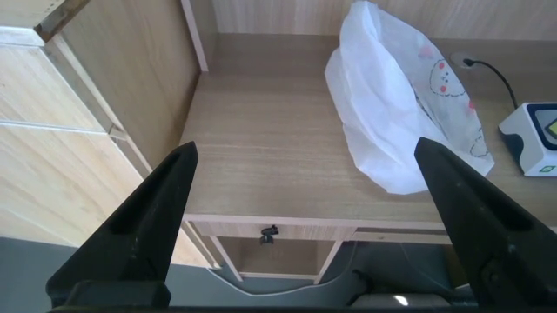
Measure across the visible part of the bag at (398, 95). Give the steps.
Physical size ~ 22.4 cm
Edge pixels: (340, 116), (456, 76)
Size in pixels = sqrt((456 - 340)**2 + (116 - 76)**2) = 123 px
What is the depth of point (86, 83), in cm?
33.2
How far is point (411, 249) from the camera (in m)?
1.12
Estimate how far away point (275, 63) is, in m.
0.63
